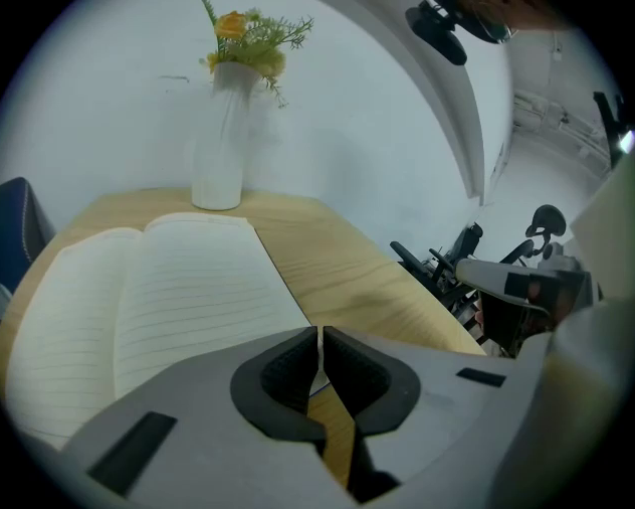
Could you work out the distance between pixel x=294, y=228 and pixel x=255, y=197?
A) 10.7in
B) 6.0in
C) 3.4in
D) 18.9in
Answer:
B
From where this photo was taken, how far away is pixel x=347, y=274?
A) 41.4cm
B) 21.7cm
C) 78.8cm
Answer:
B
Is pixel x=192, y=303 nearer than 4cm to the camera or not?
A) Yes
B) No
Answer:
B
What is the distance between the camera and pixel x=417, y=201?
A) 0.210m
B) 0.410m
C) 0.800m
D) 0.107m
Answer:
C
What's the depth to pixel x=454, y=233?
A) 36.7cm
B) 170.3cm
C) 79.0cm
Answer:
B
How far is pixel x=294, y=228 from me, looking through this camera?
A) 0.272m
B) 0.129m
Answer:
A
